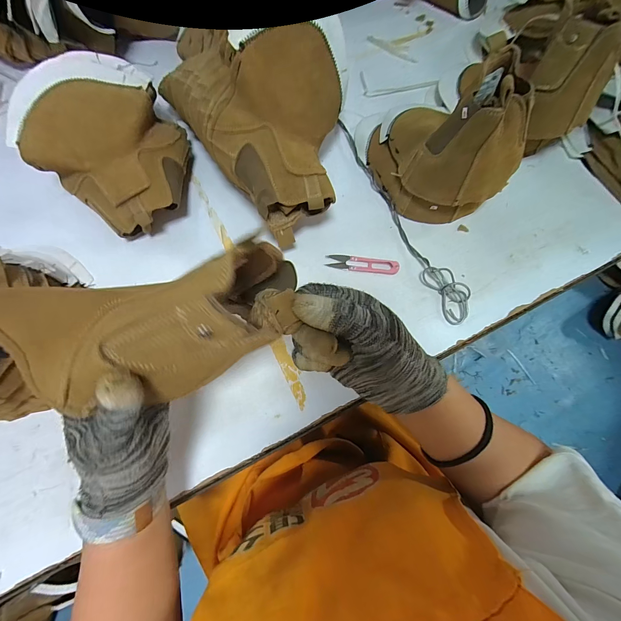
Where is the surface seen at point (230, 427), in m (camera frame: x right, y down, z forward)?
(-0.095, 0.137, 0.366)

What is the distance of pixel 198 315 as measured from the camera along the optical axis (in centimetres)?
16.7

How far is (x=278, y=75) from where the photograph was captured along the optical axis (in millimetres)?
365

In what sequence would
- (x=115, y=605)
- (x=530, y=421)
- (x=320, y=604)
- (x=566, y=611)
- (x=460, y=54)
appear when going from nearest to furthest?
(x=566, y=611) → (x=320, y=604) → (x=115, y=605) → (x=460, y=54) → (x=530, y=421)

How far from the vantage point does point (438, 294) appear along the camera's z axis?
425 mm

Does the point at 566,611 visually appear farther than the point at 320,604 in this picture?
No

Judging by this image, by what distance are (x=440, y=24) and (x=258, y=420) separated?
2.904ft

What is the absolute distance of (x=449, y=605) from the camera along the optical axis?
173 mm

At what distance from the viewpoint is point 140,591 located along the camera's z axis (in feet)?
0.842

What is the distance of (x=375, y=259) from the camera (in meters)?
0.442

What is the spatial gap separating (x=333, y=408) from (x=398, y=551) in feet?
0.545

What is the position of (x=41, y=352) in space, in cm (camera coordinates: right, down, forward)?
(-16.5, 2.6, 19.1)

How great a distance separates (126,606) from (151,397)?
0.181m

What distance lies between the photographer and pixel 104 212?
434 millimetres

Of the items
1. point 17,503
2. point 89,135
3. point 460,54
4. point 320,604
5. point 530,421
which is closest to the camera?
point 320,604

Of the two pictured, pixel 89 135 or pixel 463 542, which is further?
pixel 89 135

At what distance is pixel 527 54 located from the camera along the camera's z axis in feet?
1.772

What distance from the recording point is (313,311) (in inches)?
8.28

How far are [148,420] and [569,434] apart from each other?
56.23 inches

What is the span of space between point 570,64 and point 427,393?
48.0 cm

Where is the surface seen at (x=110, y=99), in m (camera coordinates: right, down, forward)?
(-0.270, -0.284, 0.419)

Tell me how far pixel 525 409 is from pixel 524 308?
3.169 ft

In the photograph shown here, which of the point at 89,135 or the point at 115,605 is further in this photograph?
the point at 89,135
